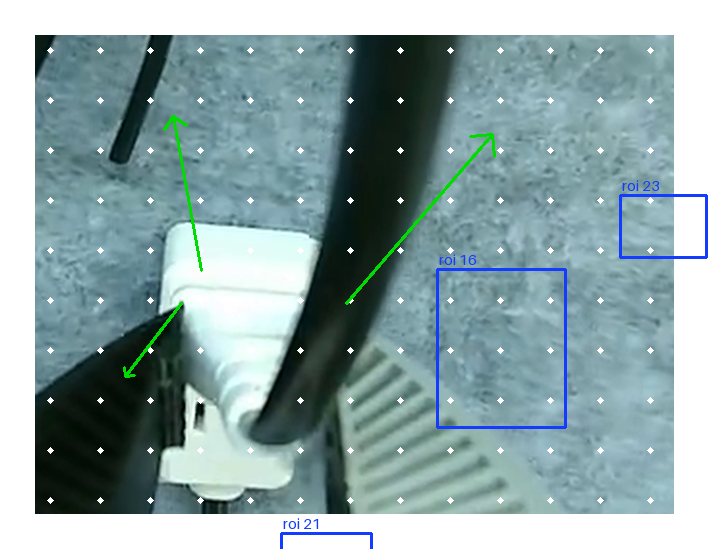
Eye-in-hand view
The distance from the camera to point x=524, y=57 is 17 centimeters.
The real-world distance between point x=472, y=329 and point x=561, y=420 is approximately 3 centimeters.
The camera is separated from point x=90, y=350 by 18 centimeters.
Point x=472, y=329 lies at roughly 19 centimeters from the camera.
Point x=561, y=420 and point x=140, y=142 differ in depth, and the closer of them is point x=140, y=142.
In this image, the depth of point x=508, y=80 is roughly 17 centimeters.
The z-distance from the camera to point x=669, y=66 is 17 centimeters.
